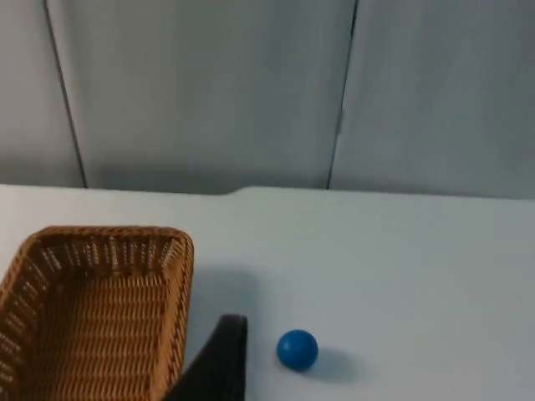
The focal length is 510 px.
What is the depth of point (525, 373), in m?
0.546
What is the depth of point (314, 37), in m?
0.668
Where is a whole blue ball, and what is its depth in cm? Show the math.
Location: (297, 349)
Edges: (277, 343), (317, 357)
Size in the image = sqrt((317 - 277)^2 + (357 - 343)^2) = 42 px
Real size ≈ 4.3 cm
Distance = focal length * real size / size in the image = 510 * 4.3 / 42 = 52.2 cm
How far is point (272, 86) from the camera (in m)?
0.717
